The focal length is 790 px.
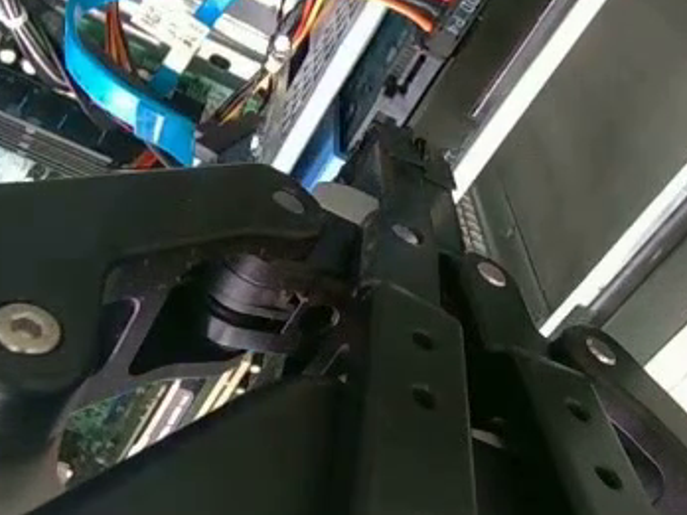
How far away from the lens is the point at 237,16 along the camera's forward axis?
0.321m

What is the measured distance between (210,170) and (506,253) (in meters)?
0.188

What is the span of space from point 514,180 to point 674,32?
0.086 metres

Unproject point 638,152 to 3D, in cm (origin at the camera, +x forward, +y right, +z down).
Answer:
(23.3, 8.9, -3.1)

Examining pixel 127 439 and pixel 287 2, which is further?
pixel 127 439

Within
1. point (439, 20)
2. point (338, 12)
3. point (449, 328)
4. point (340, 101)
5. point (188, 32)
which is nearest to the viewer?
point (449, 328)

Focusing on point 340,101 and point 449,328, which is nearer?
point 449,328

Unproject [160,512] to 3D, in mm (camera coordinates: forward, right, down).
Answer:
(65, -15, 21)

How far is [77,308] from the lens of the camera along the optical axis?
0.250 ft

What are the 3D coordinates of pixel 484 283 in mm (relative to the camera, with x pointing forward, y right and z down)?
(123, 22, 4)

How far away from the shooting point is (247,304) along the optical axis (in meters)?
0.108

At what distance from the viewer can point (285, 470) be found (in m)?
0.075

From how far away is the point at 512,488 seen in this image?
87 millimetres

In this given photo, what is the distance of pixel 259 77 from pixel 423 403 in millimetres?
199

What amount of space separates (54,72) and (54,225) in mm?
194

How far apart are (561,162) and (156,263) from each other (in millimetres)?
210

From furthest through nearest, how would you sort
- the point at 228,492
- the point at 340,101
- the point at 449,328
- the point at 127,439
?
the point at 127,439
the point at 340,101
the point at 449,328
the point at 228,492

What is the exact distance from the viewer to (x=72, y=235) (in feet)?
0.276

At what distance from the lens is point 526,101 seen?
7.03 inches

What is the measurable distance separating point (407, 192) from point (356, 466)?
0.242 ft

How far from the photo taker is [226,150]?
0.273 metres

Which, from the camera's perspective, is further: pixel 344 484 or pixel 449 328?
pixel 449 328

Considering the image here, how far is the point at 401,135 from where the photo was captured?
15.5 centimetres
